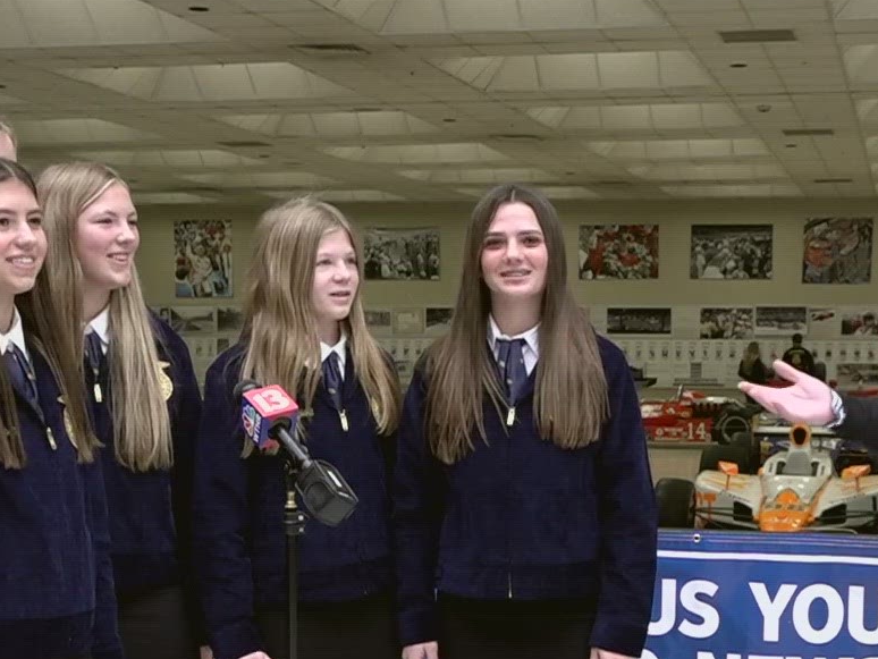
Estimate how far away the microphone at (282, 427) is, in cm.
256.8
